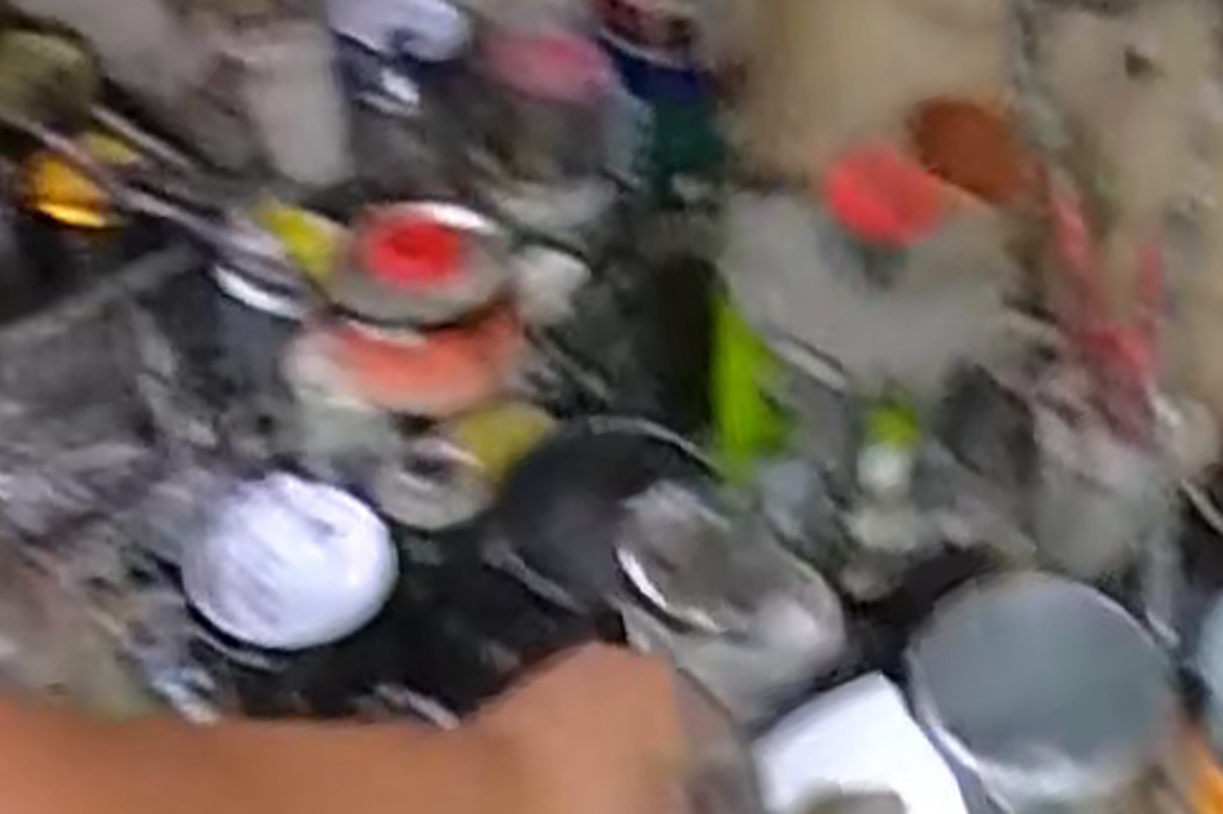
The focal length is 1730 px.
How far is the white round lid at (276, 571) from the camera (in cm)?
81.0
